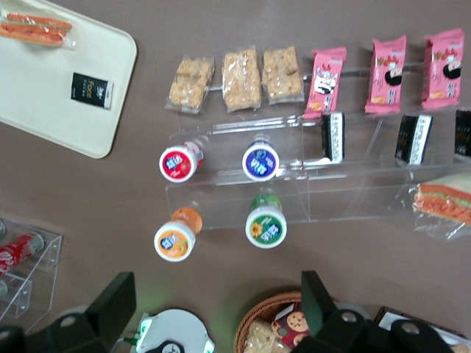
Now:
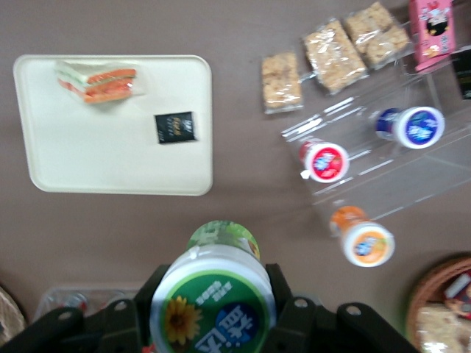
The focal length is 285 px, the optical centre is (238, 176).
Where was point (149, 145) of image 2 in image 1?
[63, 97]
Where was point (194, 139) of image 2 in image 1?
[103, 106]
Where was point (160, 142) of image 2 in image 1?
[71, 97]
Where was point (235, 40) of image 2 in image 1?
[167, 33]
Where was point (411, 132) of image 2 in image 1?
[251, 163]
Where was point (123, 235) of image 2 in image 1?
[18, 169]
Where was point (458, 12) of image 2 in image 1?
[357, 83]
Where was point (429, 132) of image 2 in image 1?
[264, 169]
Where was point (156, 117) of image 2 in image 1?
[74, 74]
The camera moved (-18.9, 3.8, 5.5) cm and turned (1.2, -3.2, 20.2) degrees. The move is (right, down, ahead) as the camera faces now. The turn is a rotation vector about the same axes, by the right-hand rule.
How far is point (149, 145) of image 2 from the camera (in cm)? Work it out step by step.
In image 1: (63, 97)
Lens distortion: small
Without the rotation = (63, 97) rotated by (-1.2, 3.2, -20.2) degrees = (70, 166)
Shift in x = 70 - 149 = -79 px
Pixels from centre = 70 - 238 = -168 px
Depth = (focal length * move right - pixels from centre * move ahead) / shift = (285 * (-18.9) - (-168) * 5.5) / (-79) = (-5386.5 - (-924)) / (-79) = -4462.5 / (-79) = 56.5 cm
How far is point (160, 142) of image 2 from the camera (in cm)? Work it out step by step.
In image 1: (71, 97)
Lens distortion: small
Without the rotation = (71, 97) rotated by (-1.2, 3.2, -20.2) degrees = (77, 163)
Shift in x = 77 - 160 = -83 px
Pixels from centre = 77 - 238 = -161 px
Depth = (focal length * move right - pixels from centre * move ahead) / shift = (285 * (-18.9) - (-161) * 5.5) / (-83) = (-5386.5 - (-885.5)) / (-83) = -4501 / (-83) = 54.2 cm
